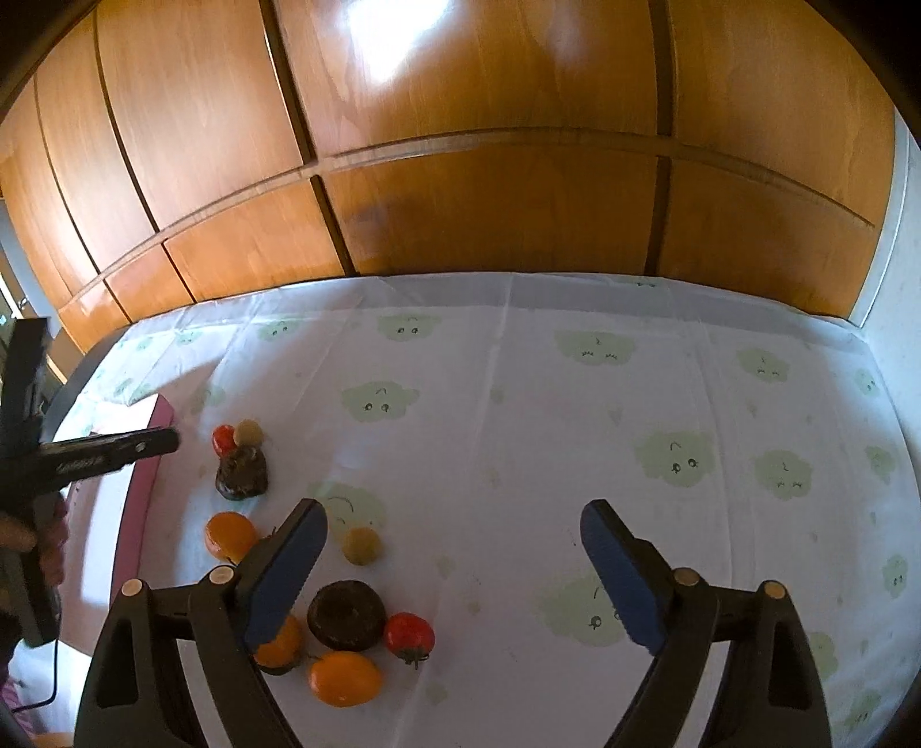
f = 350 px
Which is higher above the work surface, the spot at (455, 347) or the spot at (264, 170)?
It's the spot at (264, 170).
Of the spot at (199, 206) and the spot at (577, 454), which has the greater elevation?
It's the spot at (199, 206).
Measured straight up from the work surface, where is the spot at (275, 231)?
Its height is 79 millimeters.
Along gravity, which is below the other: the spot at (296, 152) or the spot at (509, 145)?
It's the spot at (509, 145).
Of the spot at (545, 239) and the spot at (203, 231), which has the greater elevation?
It's the spot at (203, 231).
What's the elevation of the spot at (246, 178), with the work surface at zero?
It's 171 millimeters up.
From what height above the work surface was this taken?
The camera is at 210 millimeters.
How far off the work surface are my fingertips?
The tips are 87 millimeters up.
